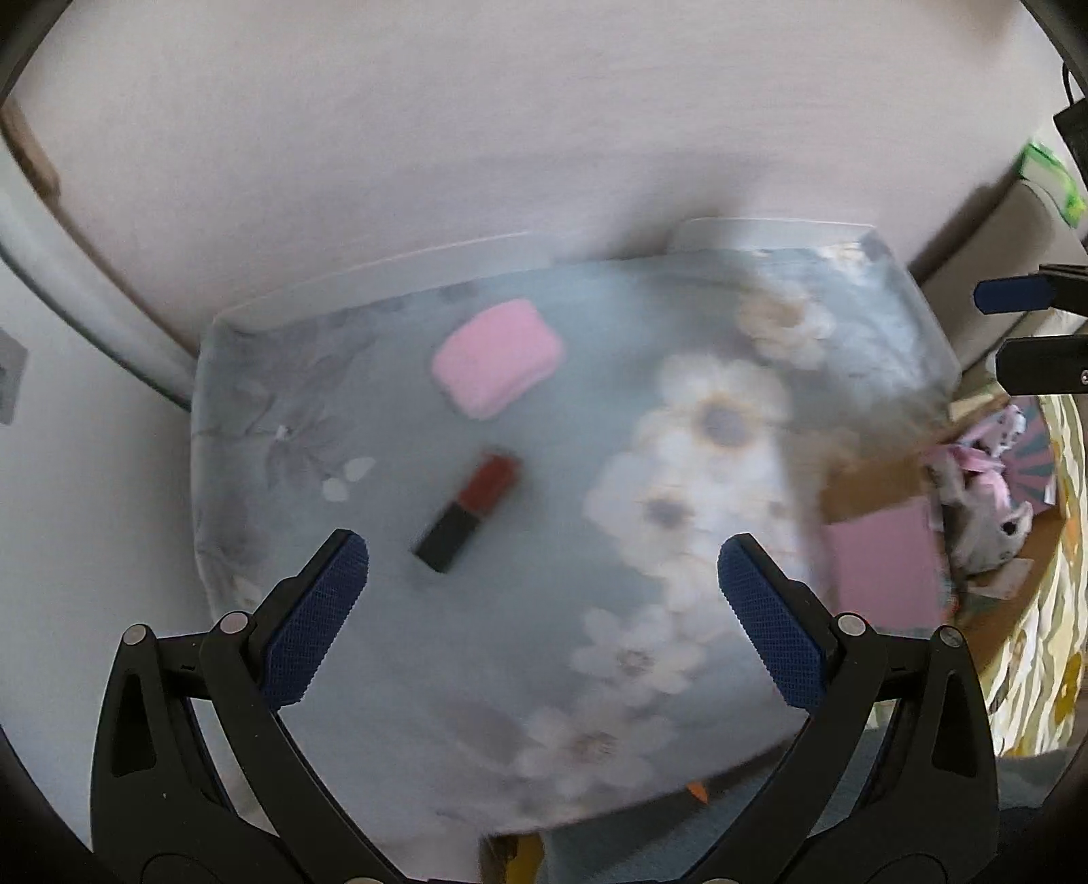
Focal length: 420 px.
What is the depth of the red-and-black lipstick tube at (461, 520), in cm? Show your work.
Physical span ~ 8.4 cm
Edge pixels: (427, 564), (511, 457)
Span in pixels = sqrt((511 - 427)**2 + (564 - 457)**2) = 136 px
Distance = focal length * physical span / span in pixels = 420 * 8.4 / 136 = 25.9 cm
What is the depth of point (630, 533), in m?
0.265
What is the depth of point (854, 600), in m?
0.231
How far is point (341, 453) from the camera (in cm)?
26.7
